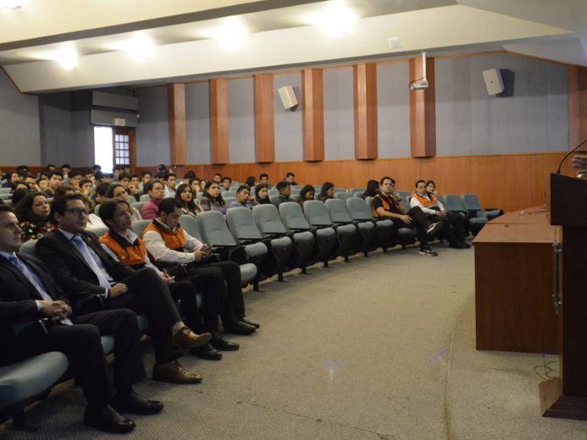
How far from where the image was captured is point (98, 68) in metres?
11.7

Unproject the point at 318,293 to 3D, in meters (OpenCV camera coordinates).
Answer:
(0.23, 0.66, 4.65)

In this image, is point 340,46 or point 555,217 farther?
point 340,46

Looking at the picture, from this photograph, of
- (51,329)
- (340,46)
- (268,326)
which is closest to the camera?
(51,329)

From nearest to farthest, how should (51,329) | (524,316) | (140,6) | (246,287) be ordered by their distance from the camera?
(51,329) < (524,316) < (246,287) < (140,6)

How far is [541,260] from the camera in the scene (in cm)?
275

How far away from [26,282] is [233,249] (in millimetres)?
2134

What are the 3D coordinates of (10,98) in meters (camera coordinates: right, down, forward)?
(-6.67, -2.87, 12.79)

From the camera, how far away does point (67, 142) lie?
14.2 meters

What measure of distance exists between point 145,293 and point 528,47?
8.02m

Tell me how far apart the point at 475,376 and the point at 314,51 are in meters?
7.84

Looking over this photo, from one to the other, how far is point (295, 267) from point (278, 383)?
2753 millimetres

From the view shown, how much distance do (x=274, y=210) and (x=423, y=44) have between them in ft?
15.2

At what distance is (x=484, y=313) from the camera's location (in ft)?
9.31

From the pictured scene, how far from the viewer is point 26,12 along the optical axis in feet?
26.9

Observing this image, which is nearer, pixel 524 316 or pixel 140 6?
pixel 524 316

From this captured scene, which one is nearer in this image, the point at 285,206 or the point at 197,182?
the point at 285,206

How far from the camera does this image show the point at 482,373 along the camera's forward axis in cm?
247

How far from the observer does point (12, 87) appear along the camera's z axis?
12.9 metres

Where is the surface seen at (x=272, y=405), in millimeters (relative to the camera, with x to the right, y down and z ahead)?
(-95, 849, 2385)

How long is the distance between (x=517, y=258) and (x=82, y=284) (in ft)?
7.48

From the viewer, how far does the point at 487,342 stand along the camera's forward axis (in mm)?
2830

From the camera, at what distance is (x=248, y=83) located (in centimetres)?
1290
